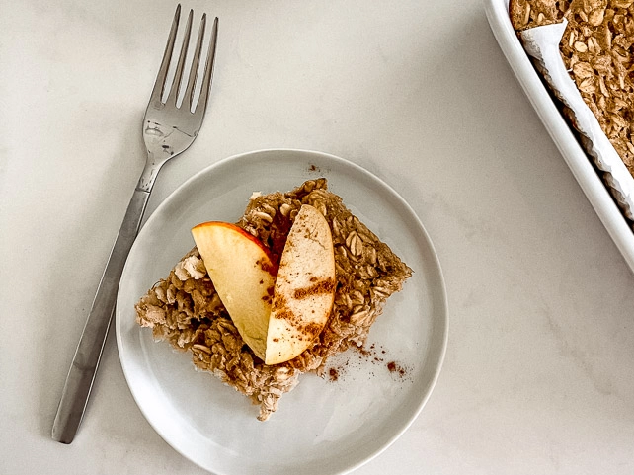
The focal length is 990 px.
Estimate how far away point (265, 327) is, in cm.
42.9
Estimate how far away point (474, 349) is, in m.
0.474
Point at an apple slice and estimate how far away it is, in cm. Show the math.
Location: (302, 287)
Edges: (286, 360), (318, 212)
Apparent size = √((318 - 286)² + (360 - 212)²) = 151 px
Actual size ≈ 6.5 cm
Distance from the camera = focal length · actual size / apparent size = 990 · 6.5 / 151 = 42.6 cm
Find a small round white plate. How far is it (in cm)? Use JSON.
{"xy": [317, 402], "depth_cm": 45.7}
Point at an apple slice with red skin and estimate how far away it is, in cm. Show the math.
Location: (240, 277)
Edges: (217, 222), (264, 357)
Apparent size = √((264 - 217)² + (357 - 222)²) = 143 px
Actual size ≈ 6.2 cm
Distance from the camera = focal length · actual size / apparent size = 990 · 6.2 / 143 = 42.9 cm
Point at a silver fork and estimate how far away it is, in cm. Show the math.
Location: (161, 147)
Edges: (57, 440), (202, 17)
Apparent size = √((202 - 57)² + (440 - 17)²) = 447 px
Actual size ≈ 20.8 cm
Distance from the camera = focal length · actual size / apparent size = 990 · 20.8 / 447 = 46.1 cm
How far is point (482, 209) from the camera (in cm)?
47.6
